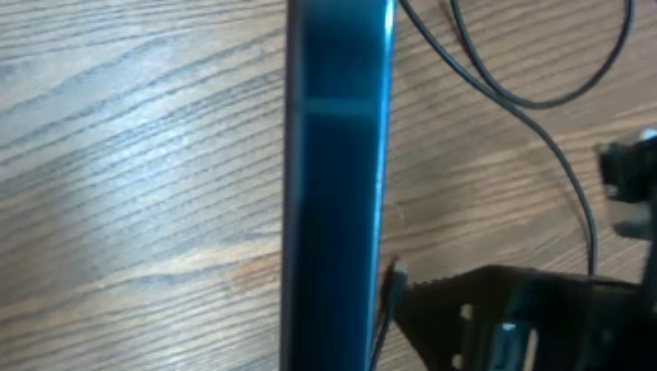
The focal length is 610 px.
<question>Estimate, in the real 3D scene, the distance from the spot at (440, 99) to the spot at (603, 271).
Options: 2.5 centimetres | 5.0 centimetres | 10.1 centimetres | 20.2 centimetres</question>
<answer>20.2 centimetres</answer>
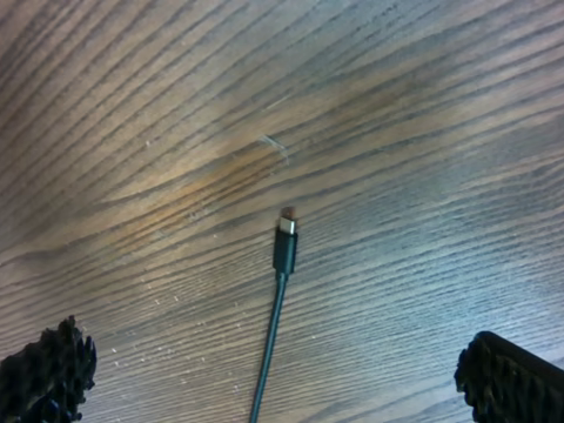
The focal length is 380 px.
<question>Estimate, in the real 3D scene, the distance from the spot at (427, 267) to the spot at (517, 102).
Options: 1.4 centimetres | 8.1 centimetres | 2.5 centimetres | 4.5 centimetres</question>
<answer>8.1 centimetres</answer>
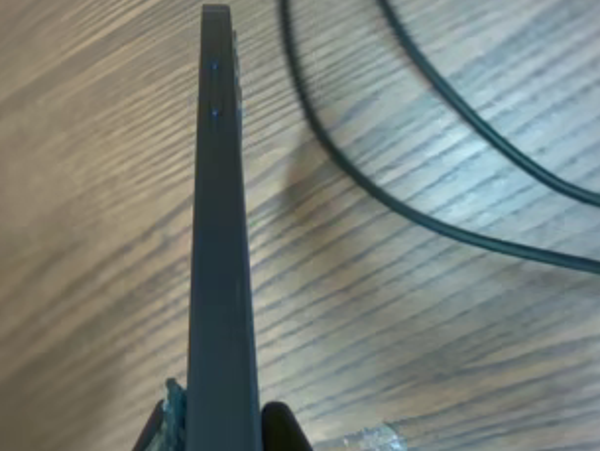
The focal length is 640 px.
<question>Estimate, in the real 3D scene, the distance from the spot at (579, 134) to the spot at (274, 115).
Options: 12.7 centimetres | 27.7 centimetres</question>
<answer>12.7 centimetres</answer>
